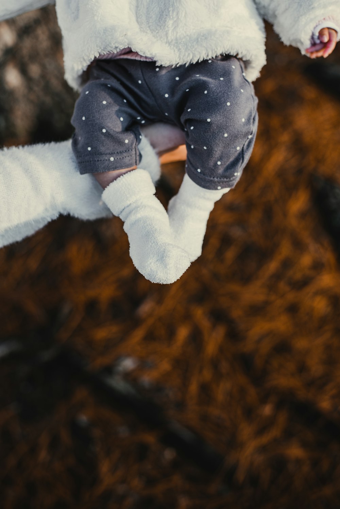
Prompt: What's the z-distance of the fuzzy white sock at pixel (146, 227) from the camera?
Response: 47.2 cm.

